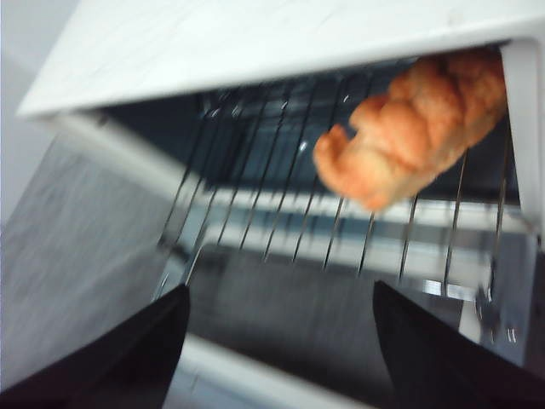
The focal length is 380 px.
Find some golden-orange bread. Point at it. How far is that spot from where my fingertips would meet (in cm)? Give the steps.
Where the fingertips would meet: at (282, 295), depth ≈ 12.3 cm
Golden-orange bread: at (439, 106), depth ≈ 18.8 cm
Ahead = object depth - fingertip depth = 18.8 - 12.3 = 6.5 cm
Right of the fingertips ≈ 7.7 cm
Down from the fingertips ≈ -7.7 cm
Total distance = sqrt(ahead^2 + right^2 + down^2) = sqrt(6.5^2 + 7.7^2 + (-7.7)^2) = 12.7 cm
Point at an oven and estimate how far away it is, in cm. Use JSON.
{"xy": [207, 100], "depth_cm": 36.9}
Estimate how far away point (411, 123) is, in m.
0.191
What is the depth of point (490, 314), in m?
0.245
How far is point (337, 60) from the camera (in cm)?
12.2
